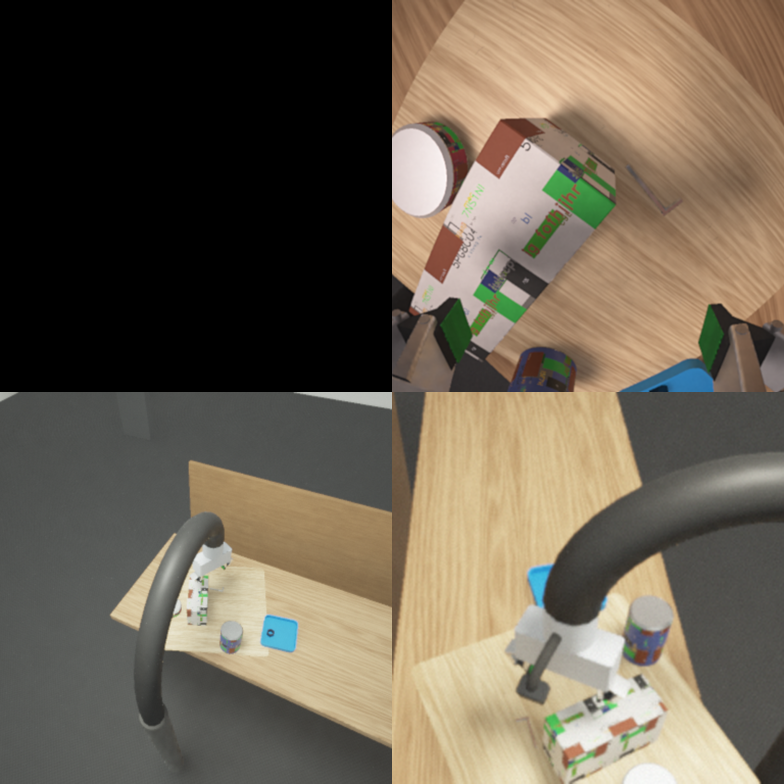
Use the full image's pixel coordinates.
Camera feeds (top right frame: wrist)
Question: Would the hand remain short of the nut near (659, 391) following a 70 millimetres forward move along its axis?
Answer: yes

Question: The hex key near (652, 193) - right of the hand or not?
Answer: yes

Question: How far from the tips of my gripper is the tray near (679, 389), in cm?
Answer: 31.5 centimetres

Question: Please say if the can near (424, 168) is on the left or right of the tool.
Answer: left

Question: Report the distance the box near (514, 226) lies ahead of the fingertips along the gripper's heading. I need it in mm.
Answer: 49 millimetres

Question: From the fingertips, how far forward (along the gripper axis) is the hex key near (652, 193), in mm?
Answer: 140 millimetres

